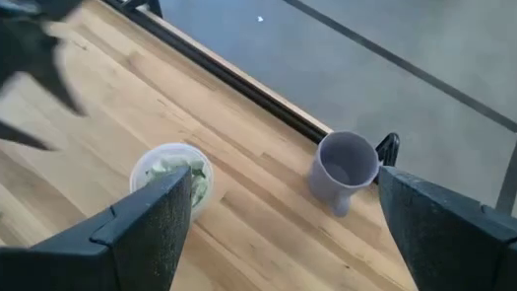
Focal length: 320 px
How much is the width of the cup located at (x=346, y=166)? A rough figure will do.
Answer:
11 centimeters
Could you estimate how far the cup located at (x=346, y=166) is from the camera? A rough figure will do.
Answer:
50 centimeters
